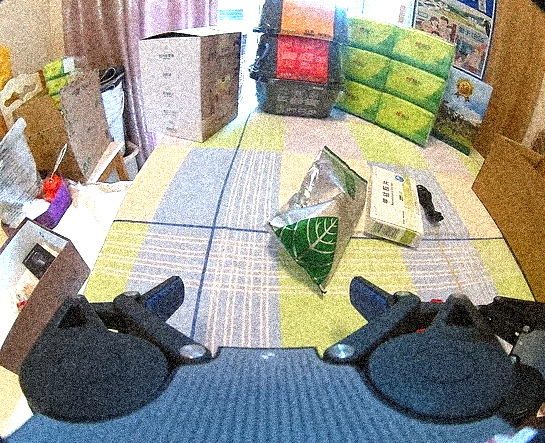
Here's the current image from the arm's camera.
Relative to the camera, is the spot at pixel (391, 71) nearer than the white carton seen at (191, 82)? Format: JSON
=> {"result": false}
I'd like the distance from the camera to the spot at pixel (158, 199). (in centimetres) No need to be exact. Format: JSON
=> {"result_cm": 30}
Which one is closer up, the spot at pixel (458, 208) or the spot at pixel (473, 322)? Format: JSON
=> {"result": "spot at pixel (473, 322)"}
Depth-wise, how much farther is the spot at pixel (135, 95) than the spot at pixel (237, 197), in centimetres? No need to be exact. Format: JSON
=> {"result_cm": 89}
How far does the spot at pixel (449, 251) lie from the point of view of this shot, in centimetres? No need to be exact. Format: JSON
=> {"result_cm": 27}
